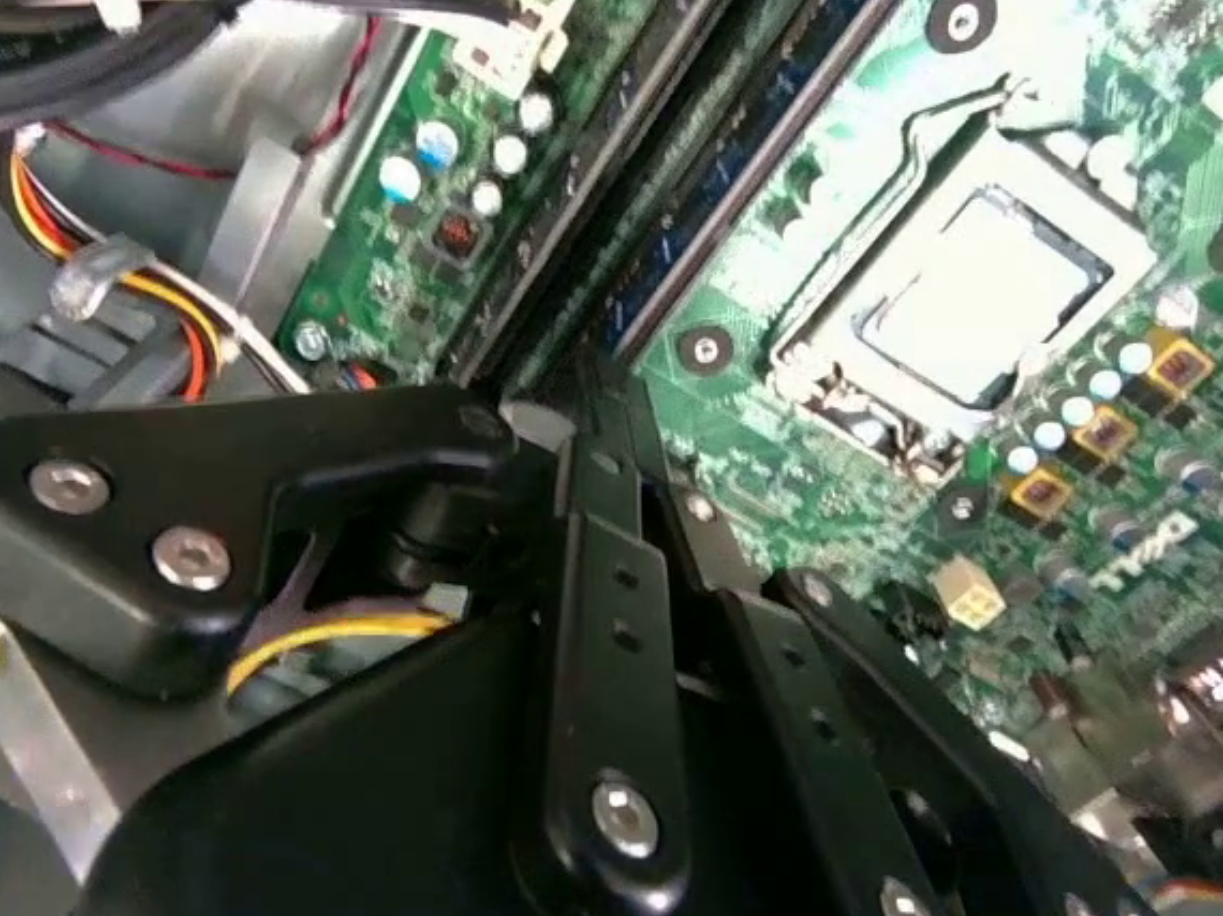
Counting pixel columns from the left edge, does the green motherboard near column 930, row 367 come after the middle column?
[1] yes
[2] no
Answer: 1
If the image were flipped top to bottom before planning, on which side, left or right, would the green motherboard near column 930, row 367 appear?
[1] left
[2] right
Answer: 2
